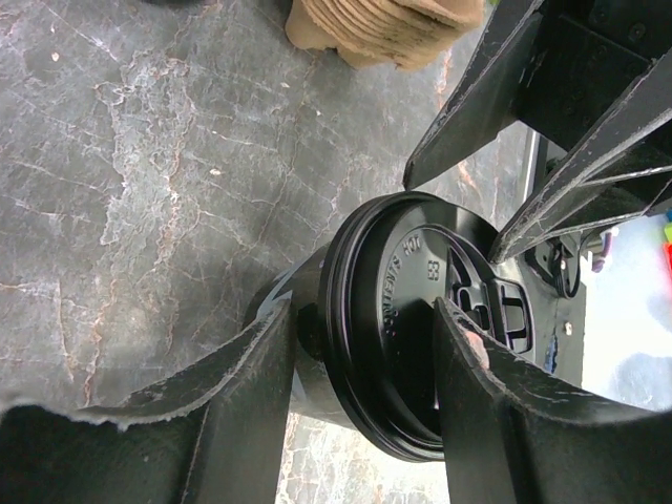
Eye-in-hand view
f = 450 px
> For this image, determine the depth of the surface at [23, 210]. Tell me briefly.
16.9 centimeters, roughly.
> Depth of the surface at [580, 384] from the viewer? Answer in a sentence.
I'd estimate 37.5 centimeters.
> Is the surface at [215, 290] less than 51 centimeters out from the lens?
yes
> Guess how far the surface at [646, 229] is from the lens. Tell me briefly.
Close to 58.0 centimeters.
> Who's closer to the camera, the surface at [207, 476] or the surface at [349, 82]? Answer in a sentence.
The surface at [207, 476] is closer.
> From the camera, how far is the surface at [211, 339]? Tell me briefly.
Around 20.0 centimeters.
